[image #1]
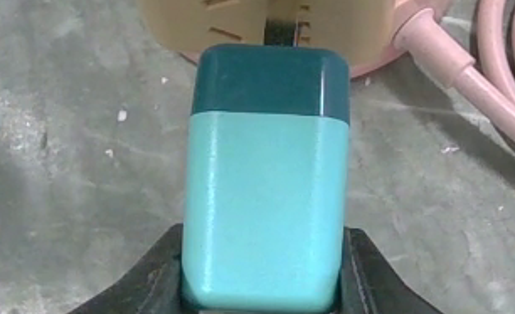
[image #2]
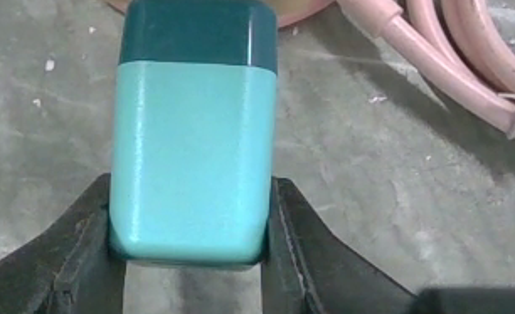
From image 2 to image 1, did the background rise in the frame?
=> No
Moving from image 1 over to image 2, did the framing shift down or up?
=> Down
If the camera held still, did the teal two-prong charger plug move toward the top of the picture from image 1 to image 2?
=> Yes
